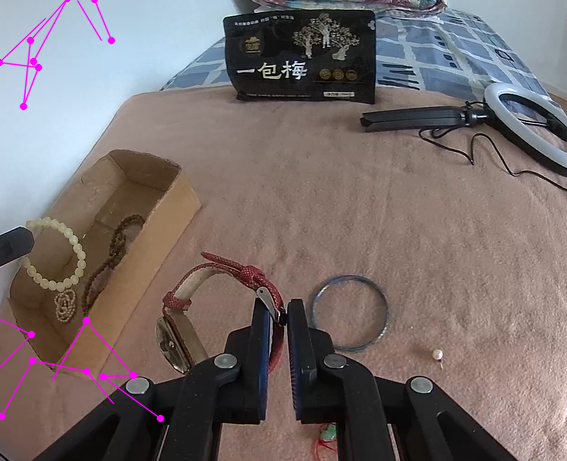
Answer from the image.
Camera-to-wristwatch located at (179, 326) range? 11.7 centimetres.
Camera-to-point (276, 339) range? 11.2 centimetres.
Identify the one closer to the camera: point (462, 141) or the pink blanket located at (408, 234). The pink blanket located at (408, 234).
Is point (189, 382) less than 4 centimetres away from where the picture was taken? Nope.
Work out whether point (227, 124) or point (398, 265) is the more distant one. Point (227, 124).
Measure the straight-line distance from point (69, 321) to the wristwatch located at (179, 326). 26.8 centimetres.
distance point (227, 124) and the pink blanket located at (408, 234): 31.5 centimetres.
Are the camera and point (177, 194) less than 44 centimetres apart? Yep.
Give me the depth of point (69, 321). 26.3 centimetres.
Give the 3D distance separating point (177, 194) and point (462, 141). 38.2 centimetres.
